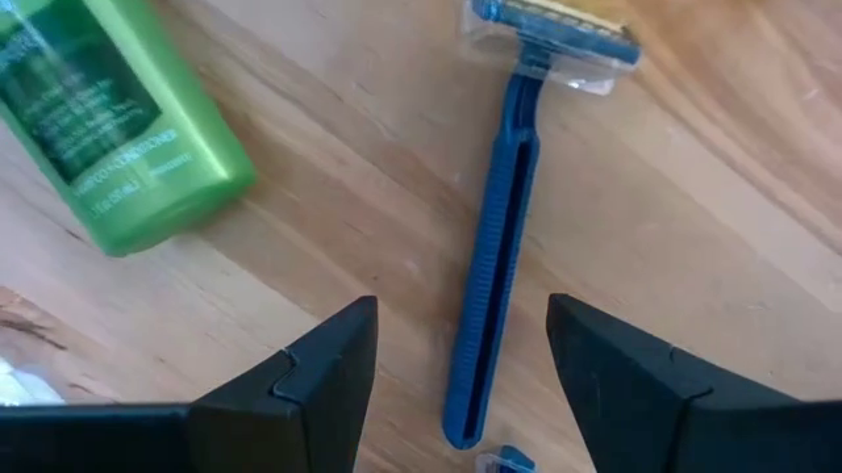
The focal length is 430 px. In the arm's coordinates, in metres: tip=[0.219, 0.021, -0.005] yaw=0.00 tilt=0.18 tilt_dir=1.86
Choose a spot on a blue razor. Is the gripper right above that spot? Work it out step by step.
Blue razor: pixel (497, 263)
Going straight down, the gripper lands at: (471, 310)
Error right in the picture ≈ 0.006 m
Error up in the picture ≈ 0.013 m
Picture right, in the arm's axes = (cos(yaw), sin(yaw)) = (cos(0.00), sin(0.00)) = (1.000, 0.000)
Picture up, in the arm's axes = (-sin(yaw), cos(yaw)) = (0.000, 1.000)
Move = error right × picture right + error up × picture up = 0.006 × (1.000, 0.000) + 0.013 × (0.000, 1.000) = (0.006, 0.013) m
Target = tip + move = (0.219, 0.021) + (0.006, 0.013) = (0.225, 0.034) m
Distance to move = √(0.006² + 0.013²) = 0.014 m
Lined up (within 0.02 m)? 0.014 < 0.02, so yes
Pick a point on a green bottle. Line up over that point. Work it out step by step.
Green bottle: pixel (98, 112)
Going straight down, the gripper lands at: (471, 310)
Error right in the picture ≈ -0.074 m
Error up in the picture ≈ 0.047 m
Picture right, in the arm's axes = (cos(yaw), sin(yaw)) = (cos(0.00), sin(0.00)) = (1.000, 0.000)
Picture up, in the arm's axes = (-sin(yaw), cos(yaw)) = (0.000, 1.000)
Move = error right × picture right + error up × picture up = -0.074 × (1.000, 0.000) + 0.047 × (0.000, 1.000) = (-0.074, 0.047) m
Target = tip + move = (0.219, 0.021) + (-0.074, 0.047) = (0.145, 0.068) m
Distance to move = √((-0.074)² + 0.047²) = 0.088 m
Lined up already (within 0.02 m)? 0.088 ≥ 0.02, so no
